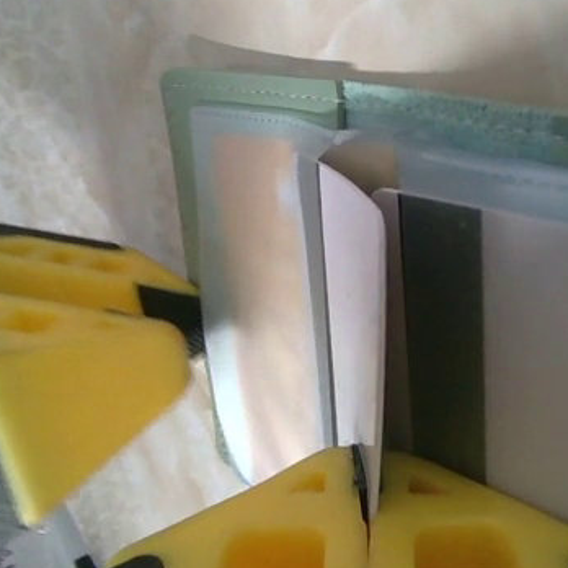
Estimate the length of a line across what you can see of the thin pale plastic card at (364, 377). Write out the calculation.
True size ≈ 4.6 cm
Edges: (350, 181), (374, 508)
Apparent size = √((374 − 350)² + (508 − 181)²) = 328 px
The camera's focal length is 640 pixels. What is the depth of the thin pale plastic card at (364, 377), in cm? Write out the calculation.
Distance from the camera = focal length × true size / apparent size = 640 × 4.6 / 328 = 9.0 cm
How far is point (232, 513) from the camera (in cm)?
7.3
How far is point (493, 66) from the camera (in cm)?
8.1
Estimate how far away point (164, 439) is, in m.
0.239
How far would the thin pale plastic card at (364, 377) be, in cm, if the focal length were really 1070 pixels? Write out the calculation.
Distance from the camera = focal length × true size / apparent size = 1070 × 4.6 / 328 = 15.0 cm
